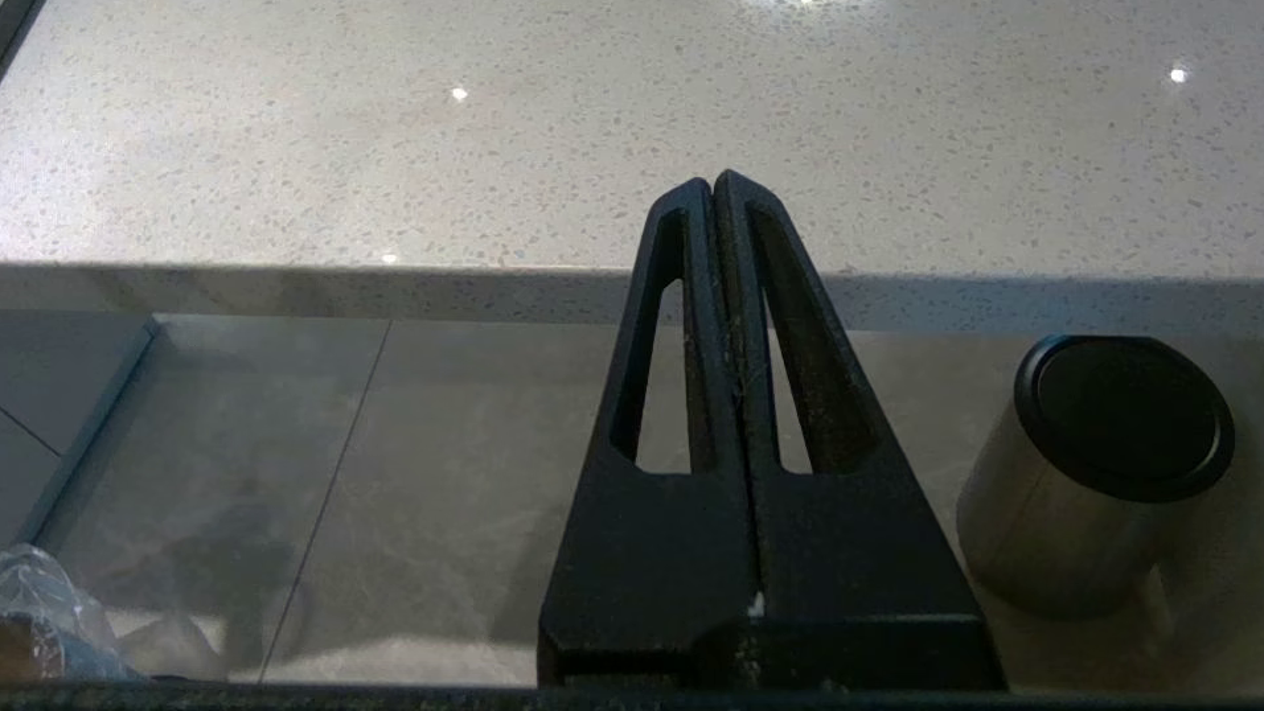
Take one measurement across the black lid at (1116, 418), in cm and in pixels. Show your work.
Actual span ≈ 20.1 cm
Edges: (1019, 416), (1233, 422)
Span in pixels = √((1233 − 1019)² + (422 − 416)²) = 214 px
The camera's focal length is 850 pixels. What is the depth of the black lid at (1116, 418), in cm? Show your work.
Depth = focal length × actual span / span in pixels = 850 × 20.1 / 214 = 79.8 cm
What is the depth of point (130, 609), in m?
1.092
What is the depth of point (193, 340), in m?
1.374
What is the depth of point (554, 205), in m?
0.365
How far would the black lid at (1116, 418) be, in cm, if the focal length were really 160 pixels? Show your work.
Depth = focal length × actual span / span in pixels = 160 × 20.1 / 214 = 15.0 cm
